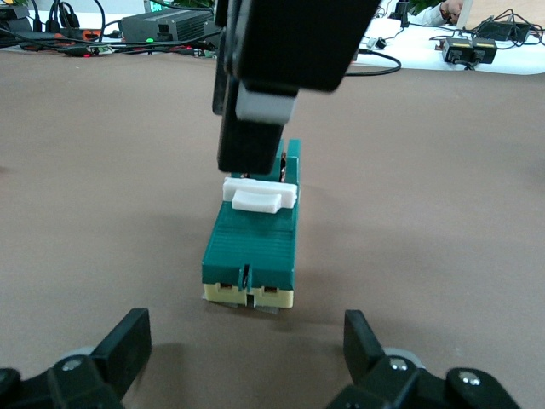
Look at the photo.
How far is the surface at (30, 90) to the surface at (111, 239)? Answer: 375 mm.
how about the surface at (443, 387), is it farther than 200 mm from the camera Answer: No.
How far away from the viewer does the surface at (305, 339) sit? Answer: 152 mm.
Along the viewing direction, how far away is the surface at (257, 106)? Answer: 113 mm.
Looking at this photo, what's the depth of the surface at (169, 164)? Answer: 284 mm.
Compute the norm of the vector from the surface at (443, 387) to the surface at (257, 106). Answer: 108 mm.
Verify: the surface at (30, 90) has smaller depth from the camera than the surface at (193, 223). Answer: No.
If I drew a straight line from the surface at (193, 223) to the surface at (305, 339), how long would it be? Answer: 108 mm.
